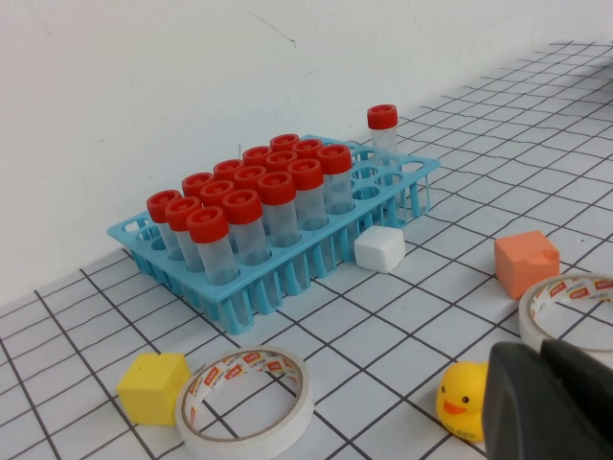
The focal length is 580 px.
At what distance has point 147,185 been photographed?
2.041 ft

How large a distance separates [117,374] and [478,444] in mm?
265

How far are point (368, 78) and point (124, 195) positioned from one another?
0.366 meters

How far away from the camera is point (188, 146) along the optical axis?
639 millimetres

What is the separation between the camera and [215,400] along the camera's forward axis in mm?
403

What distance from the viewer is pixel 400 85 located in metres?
0.833

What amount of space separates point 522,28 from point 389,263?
0.680 meters

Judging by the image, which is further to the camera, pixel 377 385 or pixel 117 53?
pixel 117 53

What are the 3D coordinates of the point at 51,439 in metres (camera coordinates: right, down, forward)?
(-0.173, 0.138, 0.395)

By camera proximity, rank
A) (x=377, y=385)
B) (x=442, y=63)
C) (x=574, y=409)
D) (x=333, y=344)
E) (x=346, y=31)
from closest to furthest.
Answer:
(x=574, y=409) → (x=377, y=385) → (x=333, y=344) → (x=346, y=31) → (x=442, y=63)

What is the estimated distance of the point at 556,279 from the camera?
43.1 centimetres

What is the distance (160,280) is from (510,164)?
0.395 metres

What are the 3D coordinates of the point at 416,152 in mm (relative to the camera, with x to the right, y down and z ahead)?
(135, -102, 728)

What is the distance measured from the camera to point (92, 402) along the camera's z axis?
1.381 feet

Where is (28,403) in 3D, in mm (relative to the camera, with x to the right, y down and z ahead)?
(-205, 124, 430)

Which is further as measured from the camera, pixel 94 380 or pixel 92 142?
pixel 92 142

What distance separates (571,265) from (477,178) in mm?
189

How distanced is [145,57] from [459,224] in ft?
1.137

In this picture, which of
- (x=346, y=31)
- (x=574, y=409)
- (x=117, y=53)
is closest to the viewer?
(x=574, y=409)

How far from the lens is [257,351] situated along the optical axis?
16.43 inches

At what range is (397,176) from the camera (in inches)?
21.49

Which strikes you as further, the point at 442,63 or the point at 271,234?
the point at 442,63

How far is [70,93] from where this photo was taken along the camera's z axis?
544 mm
